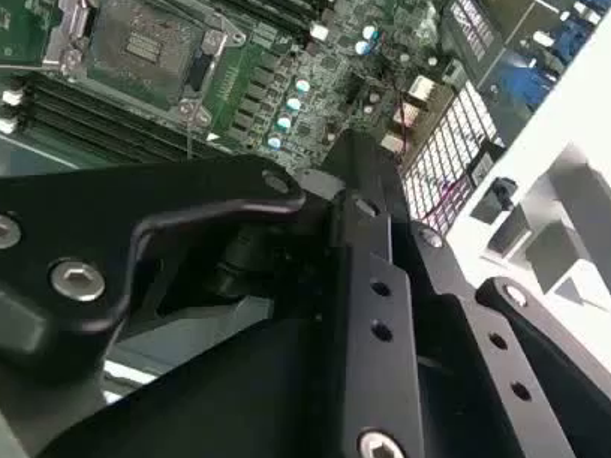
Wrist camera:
* **camera-nearest of the spot at pixel (211, 8) and the spot at pixel (238, 187):** the spot at pixel (238, 187)
* **camera-nearest of the spot at pixel (315, 344) and the spot at pixel (354, 36):** the spot at pixel (315, 344)
* **camera-nearest of the spot at pixel (140, 32) and the spot at pixel (390, 211):** the spot at pixel (390, 211)
* **the spot at pixel (15, 65) depth estimate:** 34.6 cm
